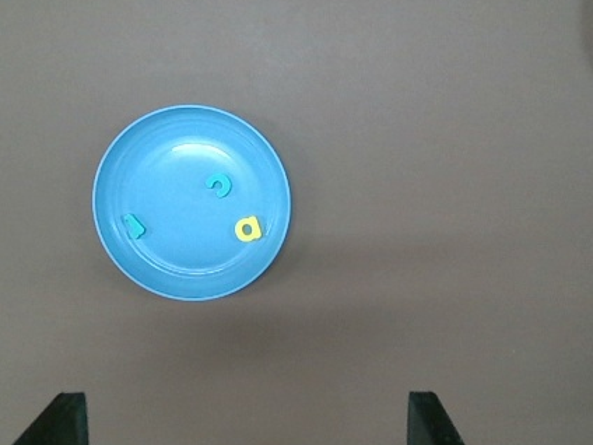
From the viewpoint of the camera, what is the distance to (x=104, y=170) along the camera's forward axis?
53.7 cm

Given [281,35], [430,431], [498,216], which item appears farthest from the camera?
[498,216]

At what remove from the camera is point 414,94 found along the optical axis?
1.820 feet

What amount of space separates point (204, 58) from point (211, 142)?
0.085m

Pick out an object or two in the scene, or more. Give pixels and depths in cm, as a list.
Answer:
- blue plate [154, 157]: 55.1 cm

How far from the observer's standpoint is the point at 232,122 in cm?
53.6

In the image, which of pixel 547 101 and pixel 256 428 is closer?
pixel 547 101

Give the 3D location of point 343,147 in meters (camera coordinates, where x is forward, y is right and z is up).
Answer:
(0.561, 0.048, 0.078)

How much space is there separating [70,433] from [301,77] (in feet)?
1.510

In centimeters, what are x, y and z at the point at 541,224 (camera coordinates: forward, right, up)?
(58.2, 26.1, -0.2)

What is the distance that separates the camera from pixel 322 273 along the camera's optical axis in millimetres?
583

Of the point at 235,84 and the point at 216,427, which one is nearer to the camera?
the point at 235,84

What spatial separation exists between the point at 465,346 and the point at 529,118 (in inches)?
9.97

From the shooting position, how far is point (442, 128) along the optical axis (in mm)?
561

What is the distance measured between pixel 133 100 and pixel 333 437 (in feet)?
1.393

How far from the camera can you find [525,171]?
572 millimetres

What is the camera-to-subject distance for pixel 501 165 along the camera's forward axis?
570mm

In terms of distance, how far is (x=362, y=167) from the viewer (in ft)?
1.855
